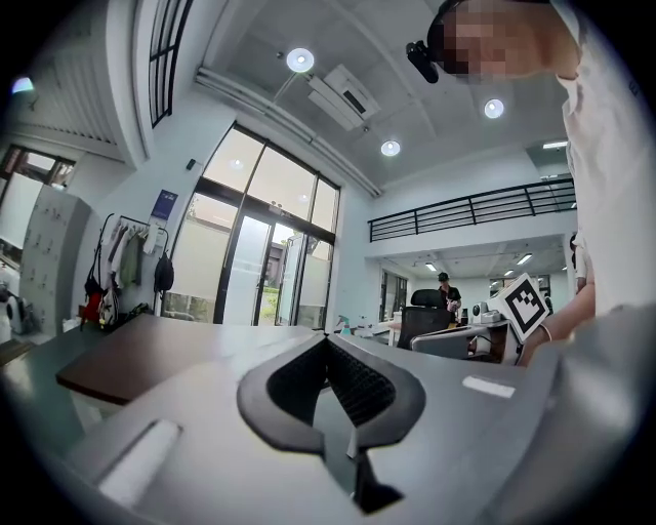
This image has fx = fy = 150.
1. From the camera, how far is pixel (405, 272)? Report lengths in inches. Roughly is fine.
275 in
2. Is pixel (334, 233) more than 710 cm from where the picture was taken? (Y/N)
N
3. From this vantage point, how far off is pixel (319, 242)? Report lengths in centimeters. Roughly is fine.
401 cm
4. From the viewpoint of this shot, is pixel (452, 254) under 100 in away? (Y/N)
N
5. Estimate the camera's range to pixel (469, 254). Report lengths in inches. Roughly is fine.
152 in
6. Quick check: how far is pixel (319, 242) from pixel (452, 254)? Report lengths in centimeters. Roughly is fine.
420 cm
